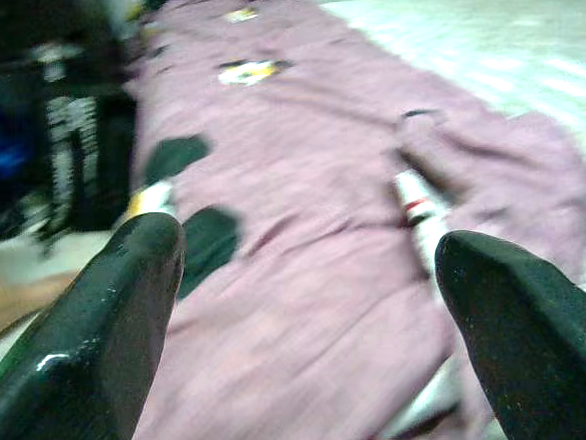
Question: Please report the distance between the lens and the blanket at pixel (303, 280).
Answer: 26.2 cm

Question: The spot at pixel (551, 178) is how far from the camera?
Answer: 27.3 cm

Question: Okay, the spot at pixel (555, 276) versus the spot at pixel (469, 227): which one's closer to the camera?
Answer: the spot at pixel (555, 276)

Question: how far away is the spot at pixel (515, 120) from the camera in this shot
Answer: 32.8 cm

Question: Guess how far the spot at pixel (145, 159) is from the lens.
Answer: 49.9 cm

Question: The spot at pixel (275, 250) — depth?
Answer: 29.9 cm

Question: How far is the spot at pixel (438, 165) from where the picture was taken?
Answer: 30.3 cm

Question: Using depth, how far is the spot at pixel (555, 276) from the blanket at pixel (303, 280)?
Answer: 19.7 cm

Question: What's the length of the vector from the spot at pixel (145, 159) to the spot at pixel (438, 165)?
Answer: 35.3 cm

